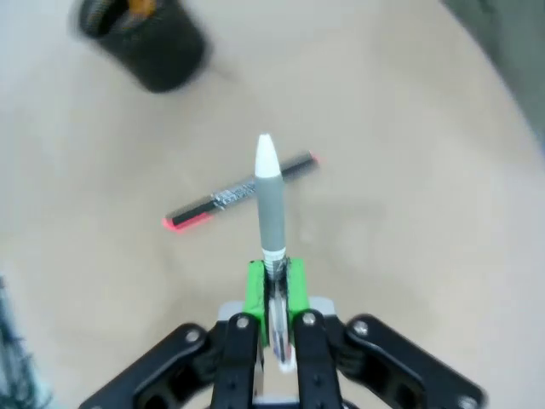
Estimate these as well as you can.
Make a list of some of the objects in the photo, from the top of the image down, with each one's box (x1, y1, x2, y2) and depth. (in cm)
1. black mesh pen holder: [78, 0, 206, 92], 19.4 cm
2. black and red marker: [163, 152, 318, 232], 23.8 cm

